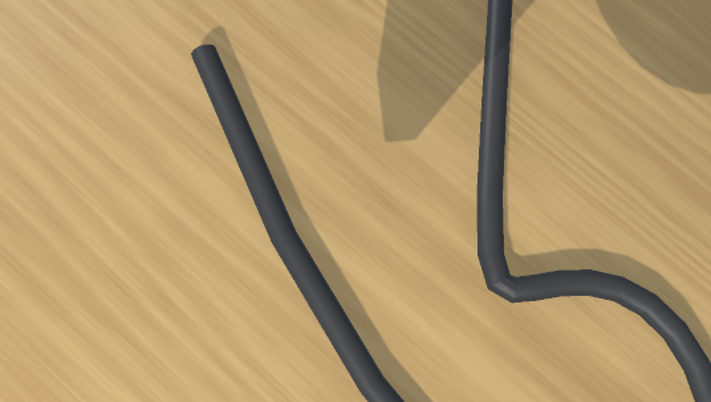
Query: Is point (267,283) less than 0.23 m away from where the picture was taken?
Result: Yes
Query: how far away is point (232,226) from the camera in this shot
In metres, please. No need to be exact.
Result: 0.17 m
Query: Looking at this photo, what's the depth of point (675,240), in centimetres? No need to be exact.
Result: 17 cm
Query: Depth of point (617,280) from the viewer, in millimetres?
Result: 157 mm
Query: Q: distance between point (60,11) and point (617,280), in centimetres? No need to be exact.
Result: 16 cm
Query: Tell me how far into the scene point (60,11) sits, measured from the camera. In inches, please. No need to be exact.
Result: 7 in
